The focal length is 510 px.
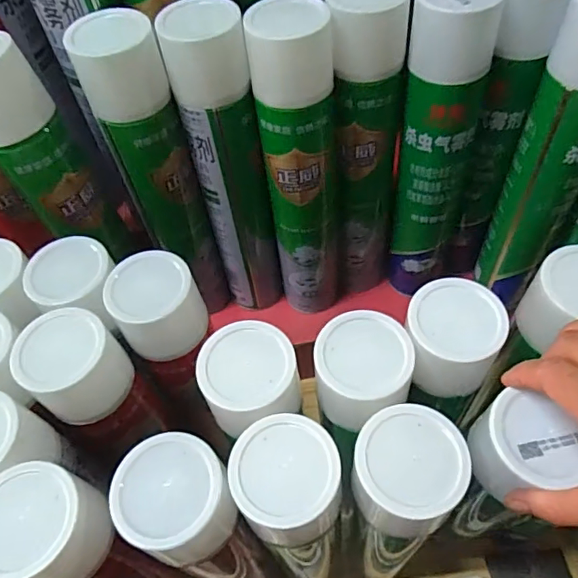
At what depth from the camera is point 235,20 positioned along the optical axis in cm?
37.7

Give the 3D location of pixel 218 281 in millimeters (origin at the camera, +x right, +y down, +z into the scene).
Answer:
(-84, -8, 613)

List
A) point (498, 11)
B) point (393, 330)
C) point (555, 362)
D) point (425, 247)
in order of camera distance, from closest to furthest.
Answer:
1. point (555, 362)
2. point (393, 330)
3. point (498, 11)
4. point (425, 247)

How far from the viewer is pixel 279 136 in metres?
0.422

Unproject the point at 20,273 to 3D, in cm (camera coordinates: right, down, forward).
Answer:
(-20.0, -1.1, 38.6)

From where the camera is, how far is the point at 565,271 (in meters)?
0.345

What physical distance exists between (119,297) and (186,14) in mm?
211

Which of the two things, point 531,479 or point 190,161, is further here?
point 190,161

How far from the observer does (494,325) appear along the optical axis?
32.7cm

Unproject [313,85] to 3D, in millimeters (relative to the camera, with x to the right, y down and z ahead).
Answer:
(19, -158, 399)

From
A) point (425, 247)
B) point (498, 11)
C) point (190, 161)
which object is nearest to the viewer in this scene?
point (498, 11)

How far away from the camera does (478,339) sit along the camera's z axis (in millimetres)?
325

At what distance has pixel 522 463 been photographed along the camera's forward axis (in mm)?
277

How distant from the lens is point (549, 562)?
0.554 metres

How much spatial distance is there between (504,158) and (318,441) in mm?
346

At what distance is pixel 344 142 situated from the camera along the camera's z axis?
0.464 metres

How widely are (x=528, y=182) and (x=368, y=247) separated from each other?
7.31 inches

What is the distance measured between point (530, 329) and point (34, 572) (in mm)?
339

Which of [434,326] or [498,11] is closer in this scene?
[434,326]

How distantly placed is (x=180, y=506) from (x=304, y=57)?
12.37 inches

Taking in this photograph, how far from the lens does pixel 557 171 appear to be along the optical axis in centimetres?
43.9

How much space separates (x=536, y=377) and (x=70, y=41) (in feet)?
1.243

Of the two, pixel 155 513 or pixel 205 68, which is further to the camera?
pixel 205 68
